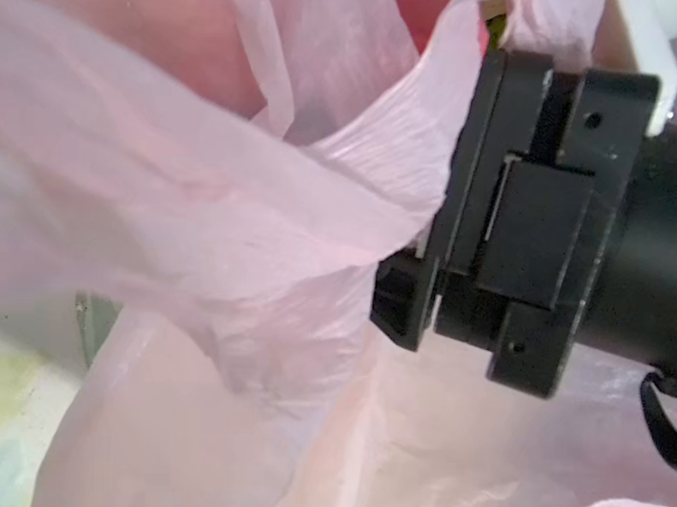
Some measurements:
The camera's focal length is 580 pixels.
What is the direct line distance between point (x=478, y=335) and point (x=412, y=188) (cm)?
about 3.6 centimetres
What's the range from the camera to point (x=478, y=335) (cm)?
about 14.2 centimetres
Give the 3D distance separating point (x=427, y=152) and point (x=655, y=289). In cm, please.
about 5.2 centimetres
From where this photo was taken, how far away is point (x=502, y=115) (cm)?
about 13.4 centimetres
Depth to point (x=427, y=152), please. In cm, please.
about 13.1 centimetres
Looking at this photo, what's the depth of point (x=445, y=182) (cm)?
about 13.5 centimetres
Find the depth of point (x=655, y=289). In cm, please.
about 13.5 centimetres
